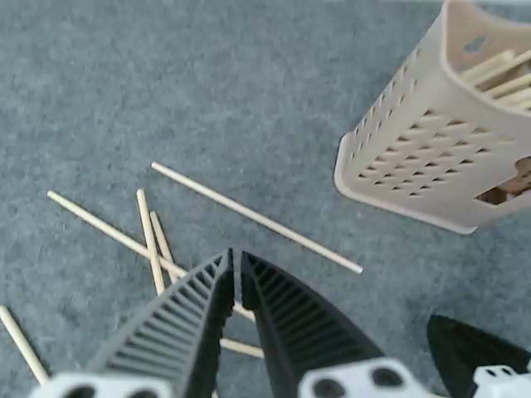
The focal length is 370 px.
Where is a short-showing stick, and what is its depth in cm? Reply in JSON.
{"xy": [274, 225], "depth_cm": 31.3}
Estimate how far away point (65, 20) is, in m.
0.36
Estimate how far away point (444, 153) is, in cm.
25.7
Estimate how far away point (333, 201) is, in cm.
33.9
